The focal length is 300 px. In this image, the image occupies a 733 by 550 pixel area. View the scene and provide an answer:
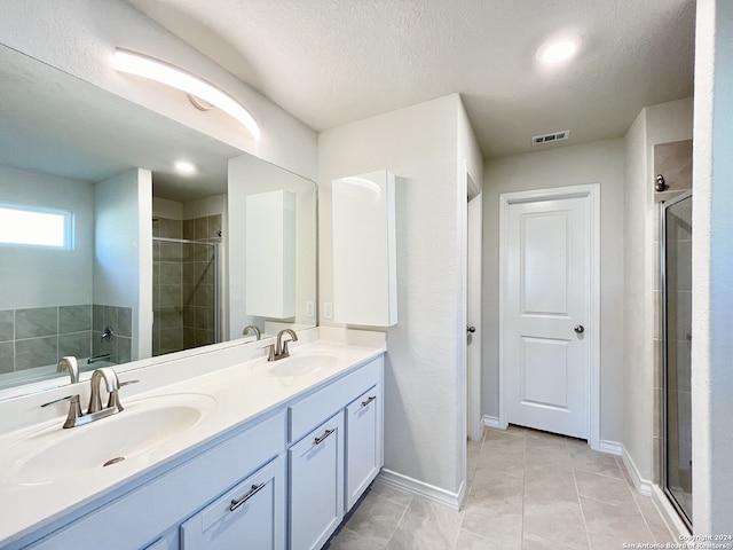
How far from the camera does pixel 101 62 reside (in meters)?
1.07

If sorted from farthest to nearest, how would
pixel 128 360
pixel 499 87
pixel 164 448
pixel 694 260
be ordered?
pixel 499 87 → pixel 128 360 → pixel 694 260 → pixel 164 448

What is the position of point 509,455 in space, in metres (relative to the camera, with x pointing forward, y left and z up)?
(2.17, -1.04, -1.32)

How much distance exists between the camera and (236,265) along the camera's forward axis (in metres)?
1.62

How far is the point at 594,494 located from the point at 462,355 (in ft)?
3.83

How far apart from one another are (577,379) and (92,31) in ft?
11.1

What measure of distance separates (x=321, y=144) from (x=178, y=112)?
100cm

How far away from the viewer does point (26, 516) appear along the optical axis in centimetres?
57

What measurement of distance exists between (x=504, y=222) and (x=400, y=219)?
1.24 m

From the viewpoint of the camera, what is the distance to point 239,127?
156 centimetres

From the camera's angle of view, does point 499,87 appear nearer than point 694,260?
No

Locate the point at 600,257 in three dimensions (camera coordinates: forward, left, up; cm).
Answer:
(226, -178, 13)

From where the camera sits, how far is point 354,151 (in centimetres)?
199

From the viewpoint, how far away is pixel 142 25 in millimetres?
1167

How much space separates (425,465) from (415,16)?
7.31ft

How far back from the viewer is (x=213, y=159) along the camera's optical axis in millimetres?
1475

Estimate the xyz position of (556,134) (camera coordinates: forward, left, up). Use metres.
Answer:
(2.13, -1.36, 1.00)

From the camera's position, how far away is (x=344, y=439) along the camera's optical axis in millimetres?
1472

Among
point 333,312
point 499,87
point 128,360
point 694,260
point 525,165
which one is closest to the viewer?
point 694,260

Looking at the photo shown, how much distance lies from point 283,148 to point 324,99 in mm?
379

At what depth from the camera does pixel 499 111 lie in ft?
6.07

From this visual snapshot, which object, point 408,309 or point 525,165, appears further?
point 525,165

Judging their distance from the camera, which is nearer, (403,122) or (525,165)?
(403,122)
